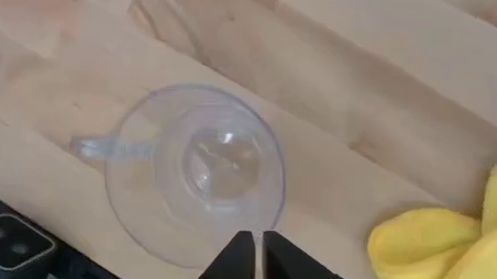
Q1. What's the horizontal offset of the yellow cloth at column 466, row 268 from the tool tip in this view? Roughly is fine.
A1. right by 12 cm

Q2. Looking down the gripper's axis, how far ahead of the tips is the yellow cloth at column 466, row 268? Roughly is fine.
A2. 6 cm

